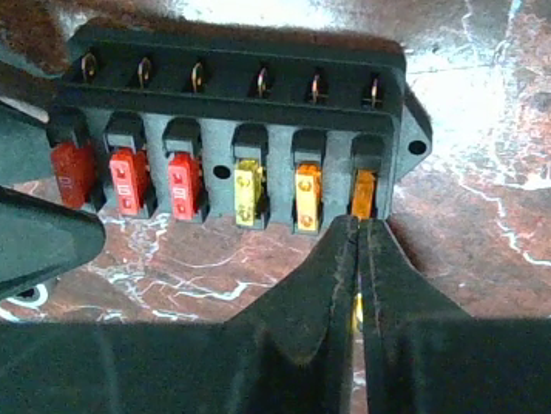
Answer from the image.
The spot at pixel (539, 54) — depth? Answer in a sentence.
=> Relative to the camera, the spot at pixel (539, 54) sits at a depth of 6.0 in.
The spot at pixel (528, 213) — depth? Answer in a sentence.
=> Relative to the camera, the spot at pixel (528, 213) sits at a depth of 7.5 in.
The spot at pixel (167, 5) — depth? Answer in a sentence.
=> Relative to the camera, the spot at pixel (167, 5) sits at a depth of 6.5 in.
